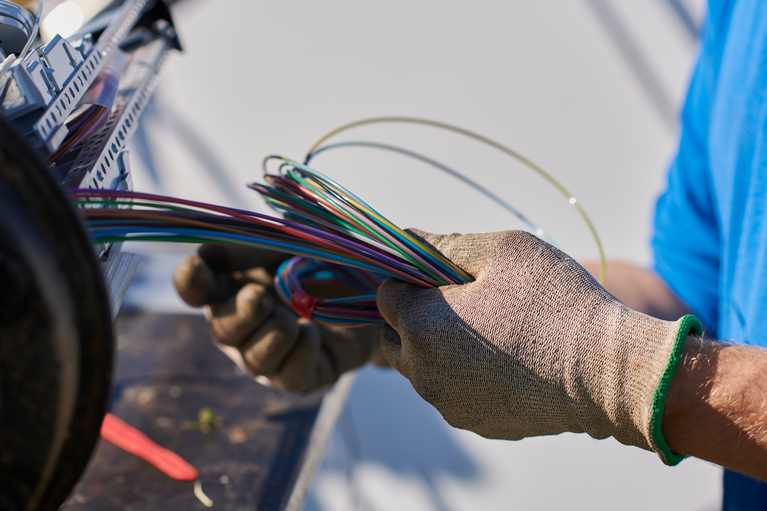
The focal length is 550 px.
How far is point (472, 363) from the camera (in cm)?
32.6
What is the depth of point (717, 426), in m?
0.31
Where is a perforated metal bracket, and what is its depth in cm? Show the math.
Position in the image: (120, 123)
Edges: (86, 187), (163, 38)
Size in the image = sqrt((163 - 86)**2 + (187 - 38)**2) = 168 px
Physical size ~ 10.2 cm
Depth = focal length * physical size / size in the image = 550 * 10.2 / 168 = 33.4 cm
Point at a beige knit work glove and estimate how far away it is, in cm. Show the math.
Position in the image: (532, 345)
Edges: (378, 296), (666, 388)
Size in the image = sqrt((666 - 378)**2 + (388 - 296)**2) = 302 px
Physical size ~ 17.9 cm
Depth = focal length * physical size / size in the image = 550 * 17.9 / 302 = 32.6 cm
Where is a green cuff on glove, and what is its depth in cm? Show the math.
Position in the image: (663, 387)
Edges: (660, 458), (685, 315)
Size in the image = sqrt((685 - 660)**2 + (458 - 315)**2) = 145 px
Physical size ~ 7.8 cm
Depth = focal length * physical size / size in the image = 550 * 7.8 / 145 = 29.6 cm
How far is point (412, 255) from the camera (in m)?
0.35
